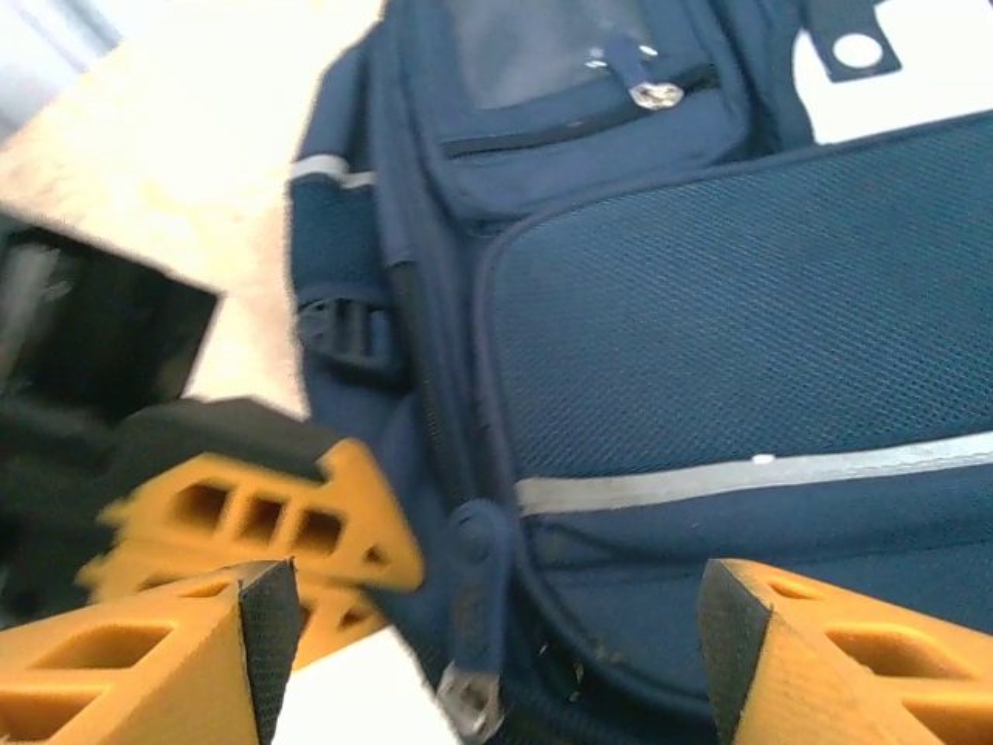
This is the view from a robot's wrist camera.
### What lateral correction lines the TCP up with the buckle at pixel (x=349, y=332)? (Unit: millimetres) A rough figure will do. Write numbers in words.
left by fifty-three millimetres

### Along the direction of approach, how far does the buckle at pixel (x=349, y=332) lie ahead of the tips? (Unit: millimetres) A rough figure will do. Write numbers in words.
one hundred thirty-one millimetres

